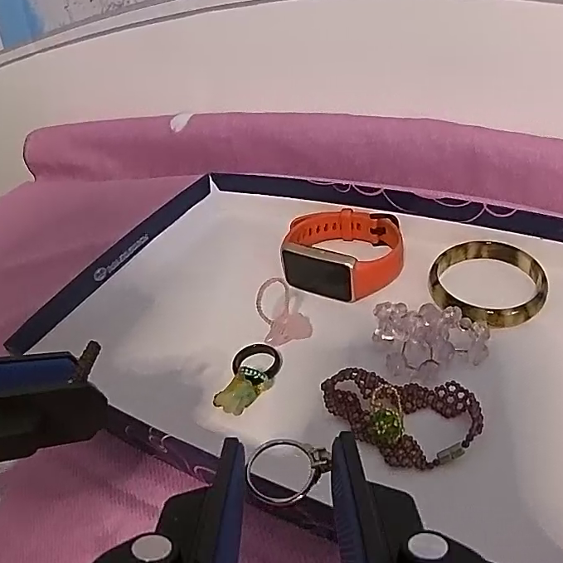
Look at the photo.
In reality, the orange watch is 6.2 cm wide.
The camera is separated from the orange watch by 24.8 cm.
